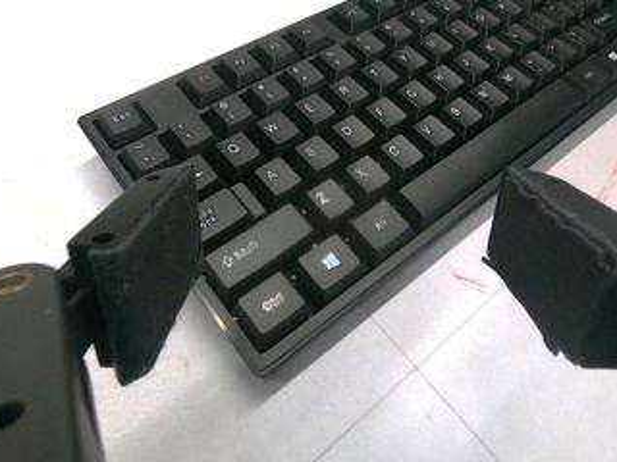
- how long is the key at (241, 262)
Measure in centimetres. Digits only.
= 3.8
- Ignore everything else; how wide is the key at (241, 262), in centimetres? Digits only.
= 1.7
